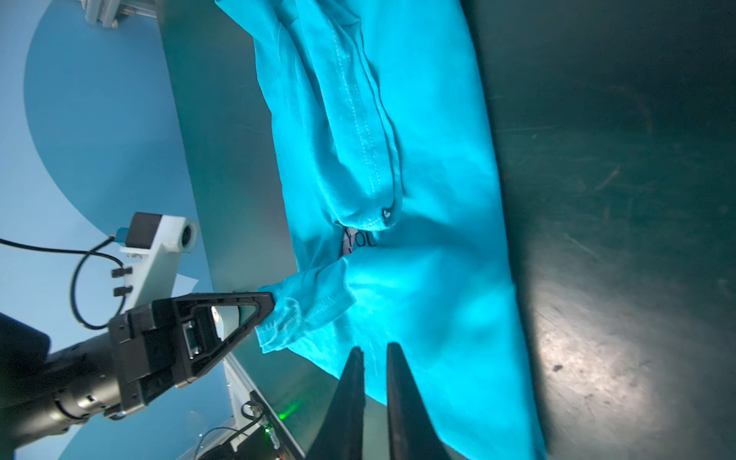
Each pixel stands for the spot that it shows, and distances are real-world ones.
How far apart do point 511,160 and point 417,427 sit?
0.399 feet

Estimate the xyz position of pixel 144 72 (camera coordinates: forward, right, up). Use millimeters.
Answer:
(483, -423, 251)

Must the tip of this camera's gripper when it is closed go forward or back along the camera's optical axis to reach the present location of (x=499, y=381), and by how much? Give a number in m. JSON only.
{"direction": "forward", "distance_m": 0.049}

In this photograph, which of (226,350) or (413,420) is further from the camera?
(226,350)

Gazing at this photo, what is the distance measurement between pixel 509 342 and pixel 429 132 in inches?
4.56

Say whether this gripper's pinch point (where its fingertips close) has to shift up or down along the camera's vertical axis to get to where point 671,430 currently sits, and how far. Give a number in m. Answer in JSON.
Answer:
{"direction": "down", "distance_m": 0.040}

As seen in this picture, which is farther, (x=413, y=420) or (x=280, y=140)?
(x=280, y=140)

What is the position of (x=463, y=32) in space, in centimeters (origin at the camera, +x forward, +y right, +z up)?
(12.9, 4.7, 8.6)

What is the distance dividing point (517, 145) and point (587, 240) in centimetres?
5.3

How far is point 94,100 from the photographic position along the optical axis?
0.45 metres

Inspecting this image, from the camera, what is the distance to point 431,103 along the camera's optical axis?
143mm

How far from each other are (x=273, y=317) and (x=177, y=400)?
674 mm

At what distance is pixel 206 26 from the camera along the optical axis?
343mm

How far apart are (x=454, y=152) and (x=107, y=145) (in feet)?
2.04

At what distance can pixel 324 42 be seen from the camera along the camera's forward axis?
0.557 ft

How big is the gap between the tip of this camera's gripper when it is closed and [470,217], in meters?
0.09

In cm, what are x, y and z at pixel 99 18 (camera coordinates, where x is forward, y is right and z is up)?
(42.8, -45.1, 30.6)

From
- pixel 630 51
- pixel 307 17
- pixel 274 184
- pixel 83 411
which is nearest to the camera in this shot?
pixel 630 51

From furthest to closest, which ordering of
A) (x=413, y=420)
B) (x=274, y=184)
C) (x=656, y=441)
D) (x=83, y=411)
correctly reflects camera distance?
1. (x=274, y=184)
2. (x=83, y=411)
3. (x=656, y=441)
4. (x=413, y=420)

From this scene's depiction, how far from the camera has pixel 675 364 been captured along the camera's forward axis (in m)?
0.11

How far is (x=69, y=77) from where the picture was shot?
1.400 ft

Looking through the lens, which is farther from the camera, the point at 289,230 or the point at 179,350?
the point at 289,230

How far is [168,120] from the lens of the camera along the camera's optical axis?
0.52 metres

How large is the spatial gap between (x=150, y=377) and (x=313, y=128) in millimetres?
208

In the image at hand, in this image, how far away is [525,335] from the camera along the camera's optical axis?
0.15 m

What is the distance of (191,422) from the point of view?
67.7 cm

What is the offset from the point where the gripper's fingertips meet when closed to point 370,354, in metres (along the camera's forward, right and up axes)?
(0.114, 0.002, -0.054)
